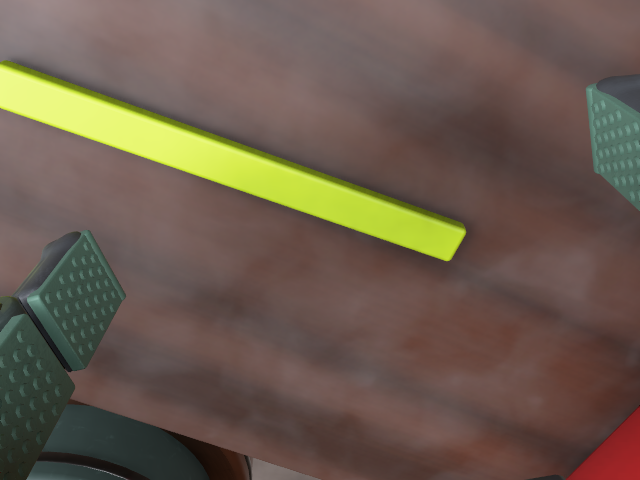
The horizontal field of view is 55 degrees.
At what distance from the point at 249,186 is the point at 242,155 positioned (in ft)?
0.041

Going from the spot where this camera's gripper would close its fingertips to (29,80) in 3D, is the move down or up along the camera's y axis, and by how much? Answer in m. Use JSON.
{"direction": "up", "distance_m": 0.043}

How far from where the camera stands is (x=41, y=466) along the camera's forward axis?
59.7 centimetres

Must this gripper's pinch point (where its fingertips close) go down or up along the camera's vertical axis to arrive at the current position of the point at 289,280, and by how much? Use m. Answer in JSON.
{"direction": "down", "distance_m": 0.028}

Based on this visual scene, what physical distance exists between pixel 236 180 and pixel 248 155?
0.011 m

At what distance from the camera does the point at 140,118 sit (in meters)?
0.215

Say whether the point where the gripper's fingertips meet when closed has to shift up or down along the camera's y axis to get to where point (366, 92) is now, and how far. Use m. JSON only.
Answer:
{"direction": "up", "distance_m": 0.041}

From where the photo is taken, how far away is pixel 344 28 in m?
0.207

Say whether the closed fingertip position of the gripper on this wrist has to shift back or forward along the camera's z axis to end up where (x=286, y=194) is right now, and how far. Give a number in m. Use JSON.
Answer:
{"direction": "forward", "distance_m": 0.060}

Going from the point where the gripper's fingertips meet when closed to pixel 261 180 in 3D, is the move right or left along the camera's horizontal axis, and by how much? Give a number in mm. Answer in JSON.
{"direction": "left", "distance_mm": 26}

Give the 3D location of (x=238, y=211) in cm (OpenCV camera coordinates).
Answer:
(-3.2, -1.1, 24.2)

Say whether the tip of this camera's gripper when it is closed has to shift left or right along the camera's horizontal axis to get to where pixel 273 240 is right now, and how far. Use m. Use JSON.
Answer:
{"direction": "left", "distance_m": 0.023}

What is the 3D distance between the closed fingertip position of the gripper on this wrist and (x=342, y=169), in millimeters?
65

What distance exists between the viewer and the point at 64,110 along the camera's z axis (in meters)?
0.214

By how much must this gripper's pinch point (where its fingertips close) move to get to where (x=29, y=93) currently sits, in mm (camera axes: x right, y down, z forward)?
(-104, -39, 41)

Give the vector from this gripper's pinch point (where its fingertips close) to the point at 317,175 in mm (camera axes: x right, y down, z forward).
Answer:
(-5, -13, 58)

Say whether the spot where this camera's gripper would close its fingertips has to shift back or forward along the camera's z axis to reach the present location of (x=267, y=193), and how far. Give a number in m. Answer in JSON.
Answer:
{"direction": "forward", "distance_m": 0.059}

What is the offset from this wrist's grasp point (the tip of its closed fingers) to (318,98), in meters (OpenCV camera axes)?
(-0.004, -0.040, 0.049)

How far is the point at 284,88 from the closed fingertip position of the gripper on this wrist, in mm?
66

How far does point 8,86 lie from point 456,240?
17.1 centimetres
